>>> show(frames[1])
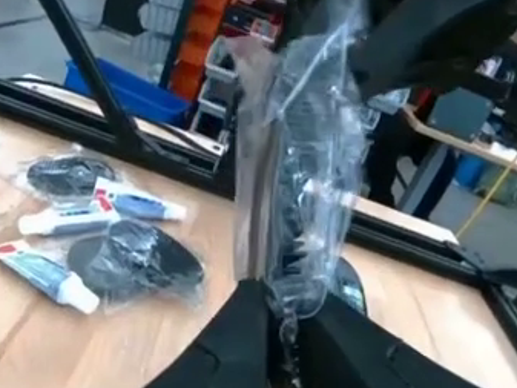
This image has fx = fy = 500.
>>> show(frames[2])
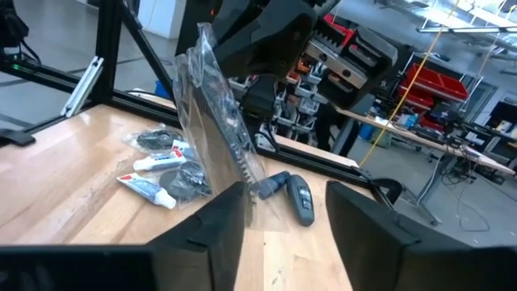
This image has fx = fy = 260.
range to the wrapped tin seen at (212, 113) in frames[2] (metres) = 0.13
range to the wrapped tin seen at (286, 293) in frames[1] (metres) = 0.09
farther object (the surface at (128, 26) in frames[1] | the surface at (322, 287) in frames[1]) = surface at (128, 26) in frames[1]
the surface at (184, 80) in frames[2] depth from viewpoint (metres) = 0.14
